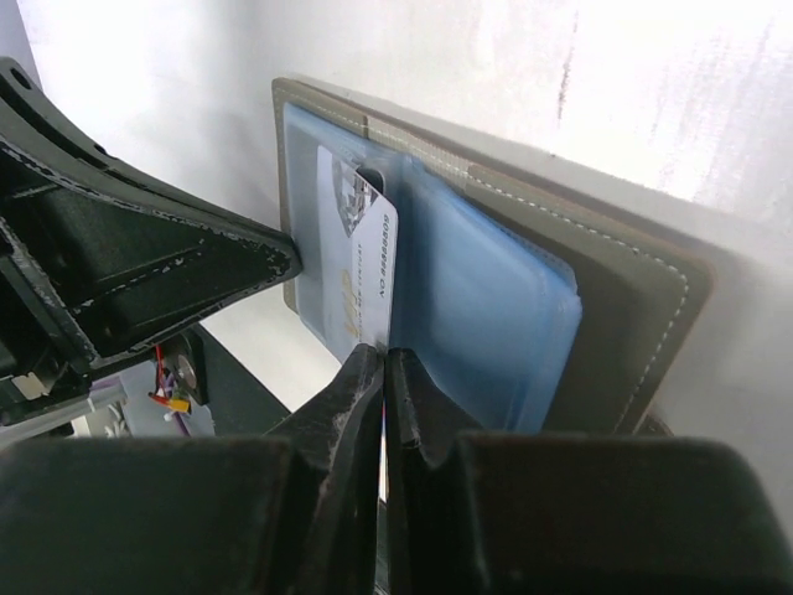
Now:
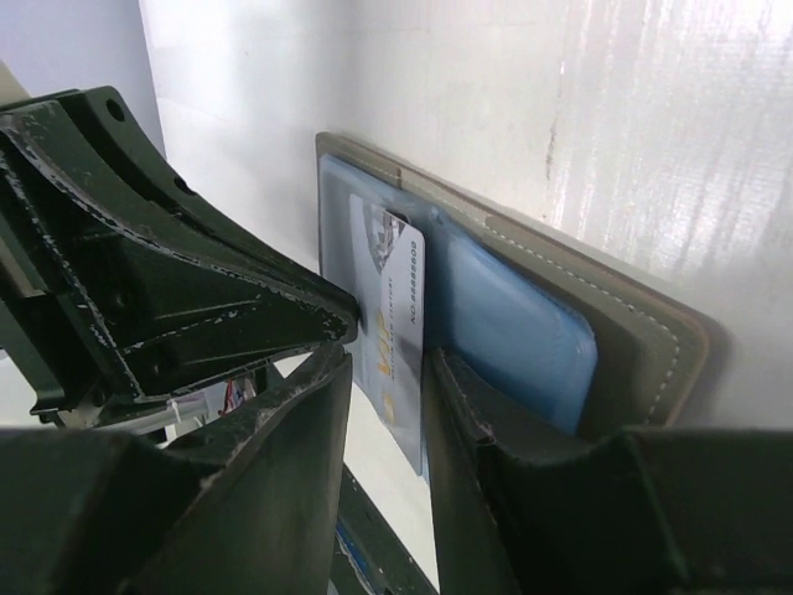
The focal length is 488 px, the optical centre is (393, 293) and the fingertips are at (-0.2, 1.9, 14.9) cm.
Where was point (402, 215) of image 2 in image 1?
[374, 172]
